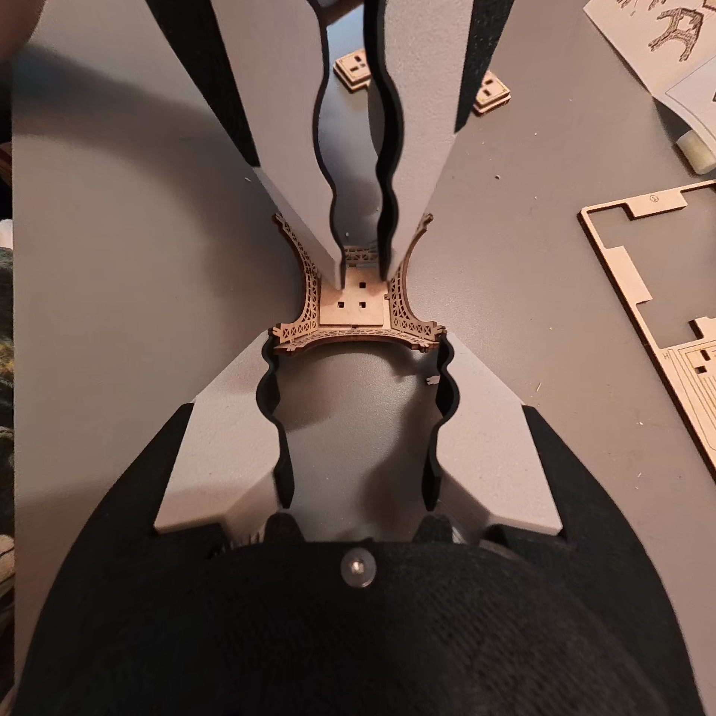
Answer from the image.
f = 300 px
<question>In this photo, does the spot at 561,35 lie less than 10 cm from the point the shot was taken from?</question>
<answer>No.</answer>
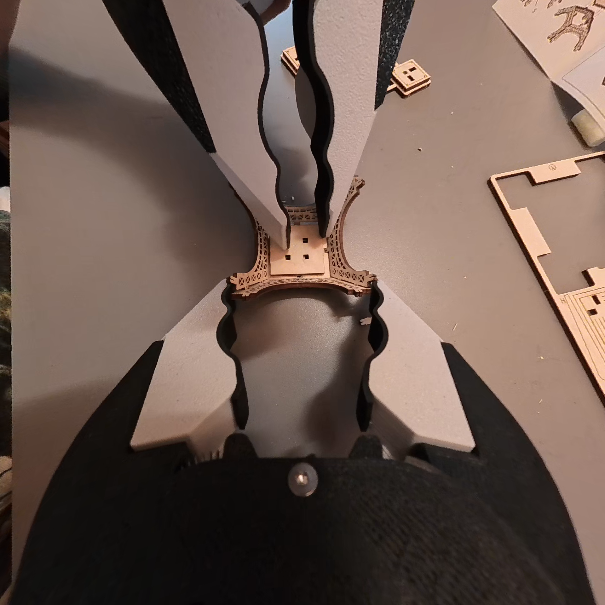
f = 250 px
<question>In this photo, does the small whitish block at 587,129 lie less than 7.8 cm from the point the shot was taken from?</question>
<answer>No.</answer>
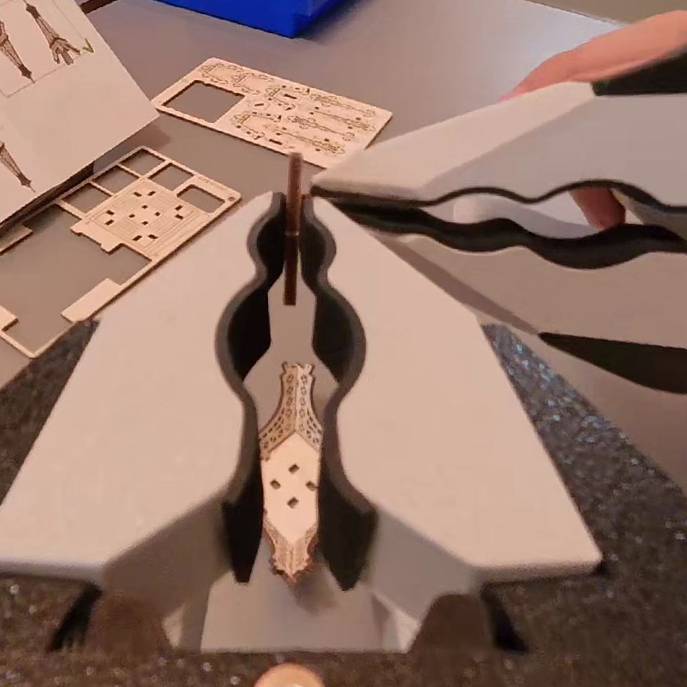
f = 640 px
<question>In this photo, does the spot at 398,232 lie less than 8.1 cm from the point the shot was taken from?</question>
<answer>No.</answer>
